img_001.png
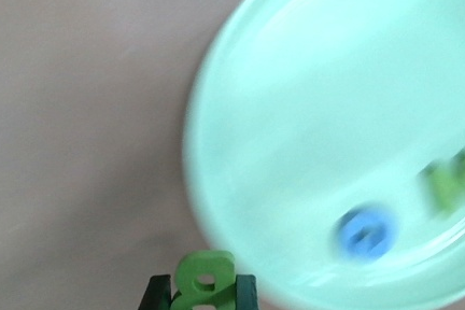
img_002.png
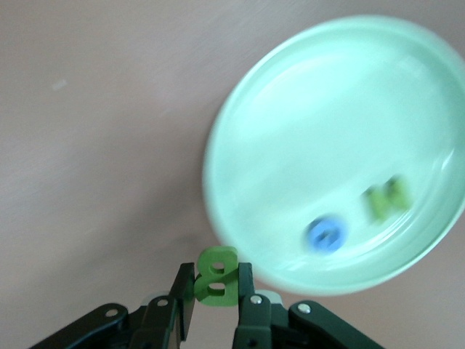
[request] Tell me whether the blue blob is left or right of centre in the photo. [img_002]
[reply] right
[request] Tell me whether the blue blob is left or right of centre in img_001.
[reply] right
